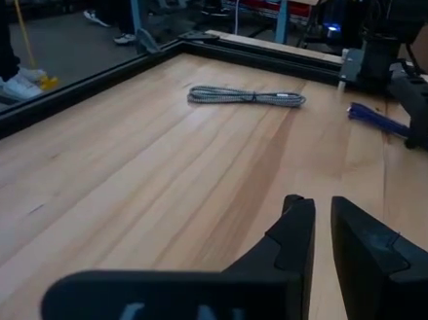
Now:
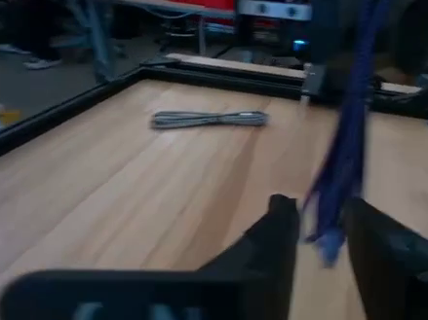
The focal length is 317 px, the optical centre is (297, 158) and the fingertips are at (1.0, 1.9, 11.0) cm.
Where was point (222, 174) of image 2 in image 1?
[257, 153]
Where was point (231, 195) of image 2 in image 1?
[265, 174]
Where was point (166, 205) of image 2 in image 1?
[201, 178]
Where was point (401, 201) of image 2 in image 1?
out of view
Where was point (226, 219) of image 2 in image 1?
[259, 198]
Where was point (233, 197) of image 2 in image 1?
[267, 177]
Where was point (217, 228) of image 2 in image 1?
[250, 206]
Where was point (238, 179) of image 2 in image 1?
[272, 159]
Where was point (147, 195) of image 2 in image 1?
[183, 167]
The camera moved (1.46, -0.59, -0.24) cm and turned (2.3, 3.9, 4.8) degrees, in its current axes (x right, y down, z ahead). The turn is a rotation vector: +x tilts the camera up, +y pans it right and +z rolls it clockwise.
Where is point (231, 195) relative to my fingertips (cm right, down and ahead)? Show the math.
Match in image 1: (265, 174)
Lens distortion: small
Corrected for the turn = (265, 174) rotated by (-2.3, -3.9, -4.8) degrees = (245, 191)
Shift in x = 245 - 231 = 14 px
Pixels from centre = 245 - 297 = -52 px
Depth = (focal length × move right - pixels from centre × move ahead) / shift = (317 × 1.46 - (-52) × (-0.24)) / 14 = (462.82 - 12.48) / 14 = 450.34 / 14 = 32.2 cm
Right of the camera = (x - centre x) × depth / focal length = (231 - 297) × 32.2 / 317 = -6.7 cm
Down from the camera = (y - centre y) × depth / focal length = (195 - 158) × 32.2 / 317 = 3.8 cm
From the fingertips = (right, down, depth) - fingertips = (-6.7, 3.8, 32.2) - (1.0, 1.9, 11.0) = (-7.7, 1.9, 21.2) cm
If I closed now, would that point be between the fingertips? no
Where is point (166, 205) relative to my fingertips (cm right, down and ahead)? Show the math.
Match in image 1: (201, 178)
Lens distortion: small, but the point shifts too little to triangulate reliably
Depth by eye ≈ 30.4 cm
Right of the camera ≈ -12.7 cm
Down from the camera ≈ 4.6 cm
From the fingertips = (right, down, depth) - fingertips = (-12.7, 4.6, 30.4) - (1.0, 1.9, 11.0) = (-13.7, 2.7, 19.4) cm
If I closed now, would that point be between the fingertips? no
